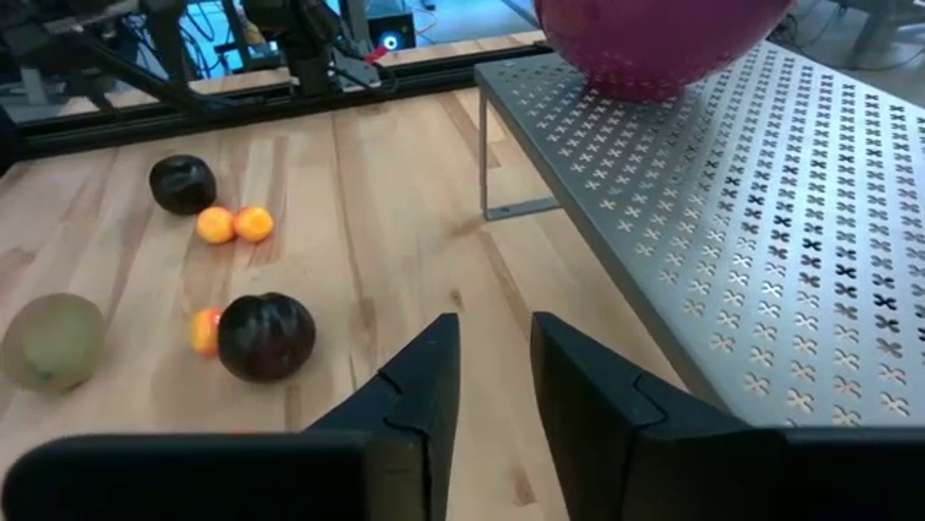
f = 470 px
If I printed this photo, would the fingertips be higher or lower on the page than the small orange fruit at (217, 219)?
lower

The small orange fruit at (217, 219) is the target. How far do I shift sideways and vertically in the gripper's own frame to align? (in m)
left: 0.226 m and down: 0.056 m

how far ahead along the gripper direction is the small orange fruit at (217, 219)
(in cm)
30.5 cm

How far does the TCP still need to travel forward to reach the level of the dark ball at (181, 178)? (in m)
0.343 m

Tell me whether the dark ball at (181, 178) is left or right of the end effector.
left

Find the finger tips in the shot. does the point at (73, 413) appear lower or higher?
lower

